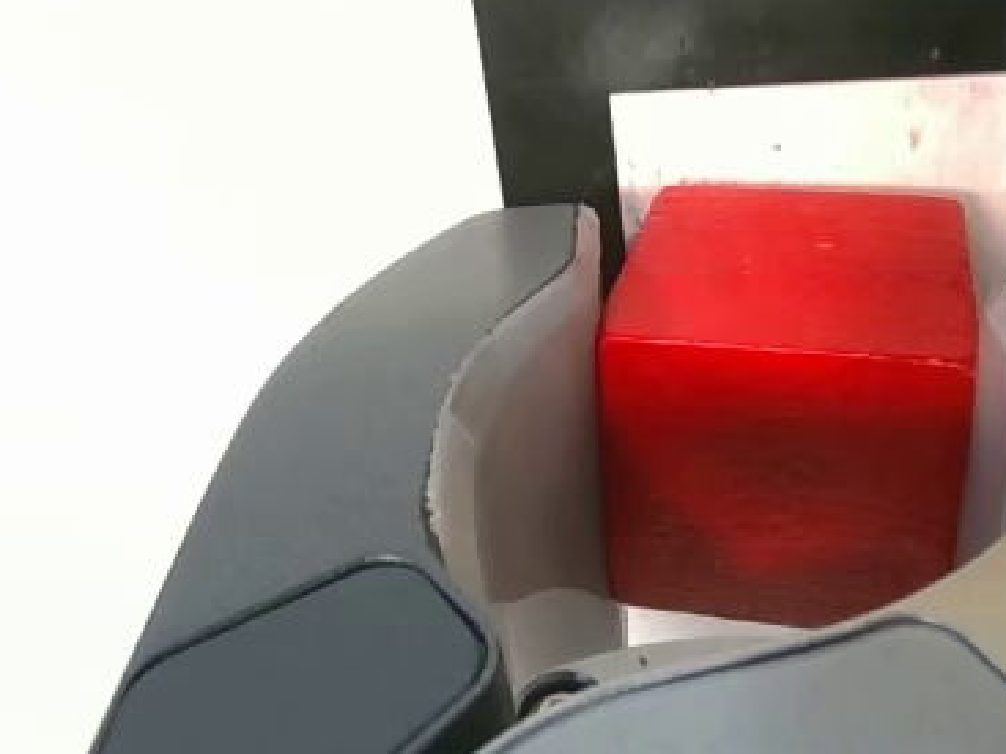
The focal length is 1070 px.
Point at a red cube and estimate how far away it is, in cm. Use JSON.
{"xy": [790, 330], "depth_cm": 11.4}
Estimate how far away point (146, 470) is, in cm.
20.2
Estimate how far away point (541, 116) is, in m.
0.155
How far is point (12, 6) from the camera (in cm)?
16.4
